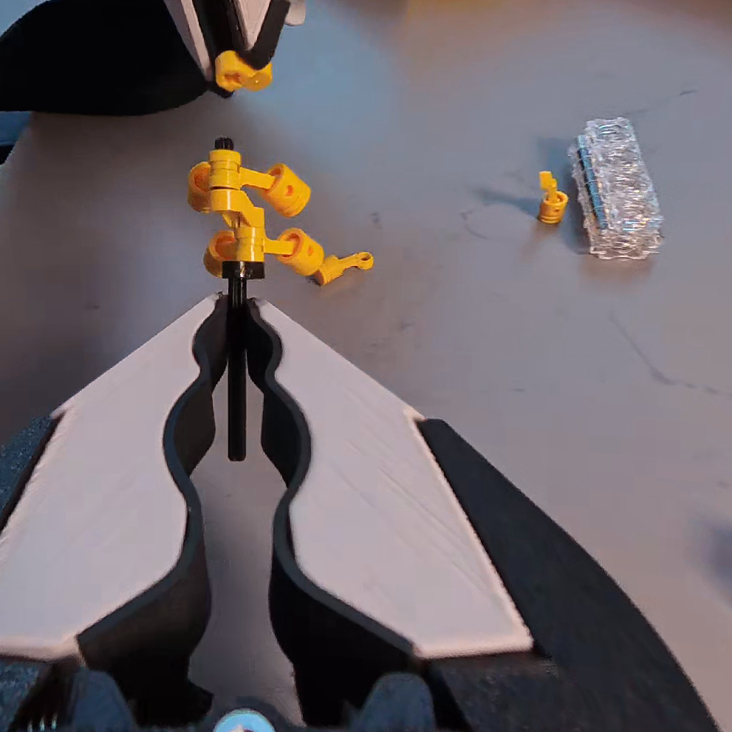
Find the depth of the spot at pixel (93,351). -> approx. 231 millimetres
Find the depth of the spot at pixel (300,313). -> approx. 244 millimetres
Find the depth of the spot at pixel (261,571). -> approx. 181 millimetres
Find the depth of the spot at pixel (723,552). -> approx. 191 millimetres
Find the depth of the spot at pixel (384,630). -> approx. 67 millimetres
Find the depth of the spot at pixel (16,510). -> approx. 71 millimetres
